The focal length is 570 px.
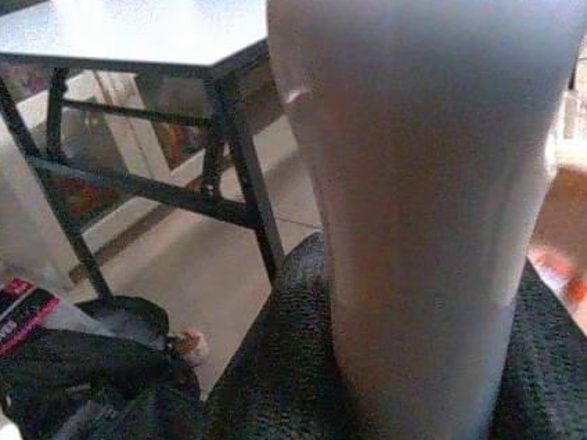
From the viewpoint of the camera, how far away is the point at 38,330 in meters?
0.92

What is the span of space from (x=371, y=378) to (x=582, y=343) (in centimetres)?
2.9

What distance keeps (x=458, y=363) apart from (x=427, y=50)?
35 mm

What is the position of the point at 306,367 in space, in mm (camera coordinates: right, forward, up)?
(2, 61, -16)

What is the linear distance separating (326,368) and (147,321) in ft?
3.31

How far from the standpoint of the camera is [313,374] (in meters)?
0.06

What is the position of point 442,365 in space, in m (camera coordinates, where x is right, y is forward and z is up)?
(0.016, 0.060, -0.016)

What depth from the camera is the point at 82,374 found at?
2.985 feet

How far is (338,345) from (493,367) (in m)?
0.02

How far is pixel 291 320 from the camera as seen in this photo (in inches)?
2.64

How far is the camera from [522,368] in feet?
0.20

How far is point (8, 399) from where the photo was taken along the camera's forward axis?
95.2 cm

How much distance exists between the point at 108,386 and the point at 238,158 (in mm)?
452

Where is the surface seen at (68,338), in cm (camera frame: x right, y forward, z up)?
(-34.7, 92.3, -18.5)

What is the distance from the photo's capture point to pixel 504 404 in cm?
6.0

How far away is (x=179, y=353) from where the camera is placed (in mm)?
1097

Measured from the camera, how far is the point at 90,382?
910mm
